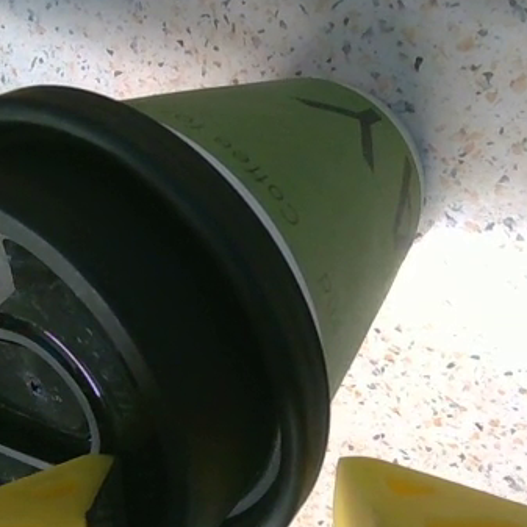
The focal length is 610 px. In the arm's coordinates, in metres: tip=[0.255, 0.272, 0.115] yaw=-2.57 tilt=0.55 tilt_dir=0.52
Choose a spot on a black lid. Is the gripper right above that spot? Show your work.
Black lid: at (111, 347)
Going straight down, the gripper lands at: (230, 485)
Offset right in the picture ≈ -0.012 m
Offset up in the picture ≈ 0.026 m
Picture right, in the arm's axes = (cos(yaw), sin(yaw)) = (cos(-2.57), sin(-2.57)) = (-0.841, -0.541)
Picture up, in the arm's axes = (-sin(yaw), cos(yaw)) = (0.541, -0.841)
Move = offset right * picture right + offset up * picture up = -0.012 * (-0.841, -0.541) + 0.026 * (0.541, -0.841) = (0.024, -0.015) m
Goal = tip + move = (0.255, 0.272) + (0.024, -0.015) = (0.279, 0.257) m
Distance to move = sqrt(0.024^2 + (-0.015)^2) = 0.028 m
Lined up (within 0.02 m)? 0.028 >= 0.02, so no
